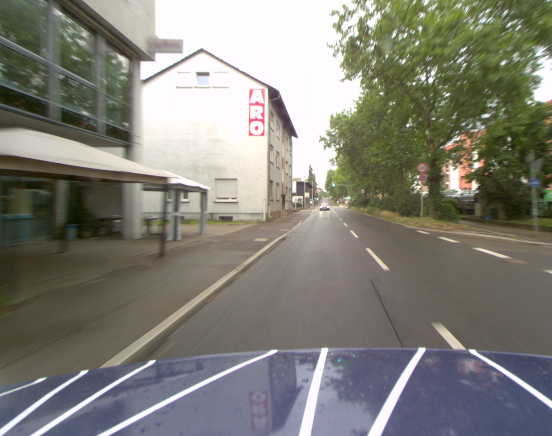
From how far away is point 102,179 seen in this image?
6.00 m

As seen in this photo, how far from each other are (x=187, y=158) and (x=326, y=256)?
17.6 m

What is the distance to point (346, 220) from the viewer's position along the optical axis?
24.3m

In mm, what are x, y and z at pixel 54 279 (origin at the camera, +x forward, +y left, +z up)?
(6780, 4349, -1212)

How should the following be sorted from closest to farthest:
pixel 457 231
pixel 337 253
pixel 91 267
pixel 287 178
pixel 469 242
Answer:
pixel 91 267 → pixel 337 253 → pixel 469 242 → pixel 457 231 → pixel 287 178

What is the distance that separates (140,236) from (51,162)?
6338mm

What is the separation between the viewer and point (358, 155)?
36087 mm

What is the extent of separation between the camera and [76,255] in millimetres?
9071

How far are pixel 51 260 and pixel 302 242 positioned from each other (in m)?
7.72

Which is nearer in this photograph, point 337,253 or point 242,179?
point 337,253

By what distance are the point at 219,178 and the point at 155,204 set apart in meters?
5.32

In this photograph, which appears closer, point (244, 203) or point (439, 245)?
point (439, 245)

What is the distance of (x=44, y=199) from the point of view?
1132cm

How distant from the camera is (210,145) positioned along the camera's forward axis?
2290 centimetres

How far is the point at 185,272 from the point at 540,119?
16957 mm

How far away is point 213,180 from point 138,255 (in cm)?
1439

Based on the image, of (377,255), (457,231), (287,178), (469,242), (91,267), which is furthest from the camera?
(287,178)

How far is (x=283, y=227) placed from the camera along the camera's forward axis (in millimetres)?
18976

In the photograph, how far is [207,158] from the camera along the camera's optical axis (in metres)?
23.0

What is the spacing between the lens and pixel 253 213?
22.6 metres

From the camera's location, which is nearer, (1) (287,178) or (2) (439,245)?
(2) (439,245)

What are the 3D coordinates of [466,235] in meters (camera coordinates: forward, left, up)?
(11.67, -8.57, -0.81)

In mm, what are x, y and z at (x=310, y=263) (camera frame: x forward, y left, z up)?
(8007, -1025, -1246)
